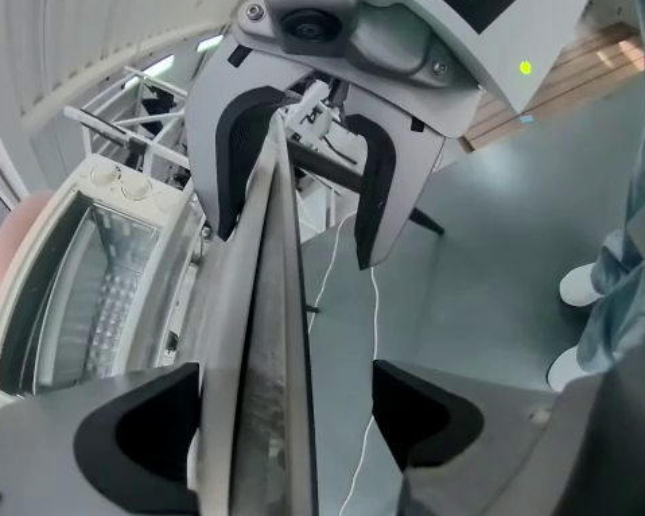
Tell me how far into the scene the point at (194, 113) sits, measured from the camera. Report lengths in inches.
2.8 in.
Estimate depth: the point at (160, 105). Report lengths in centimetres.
96.6 cm.
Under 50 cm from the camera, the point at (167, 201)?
Yep.
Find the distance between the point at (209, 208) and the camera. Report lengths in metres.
0.106 m.
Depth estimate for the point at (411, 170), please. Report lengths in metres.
0.105 m.
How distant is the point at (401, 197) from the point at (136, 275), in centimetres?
54.5 cm.
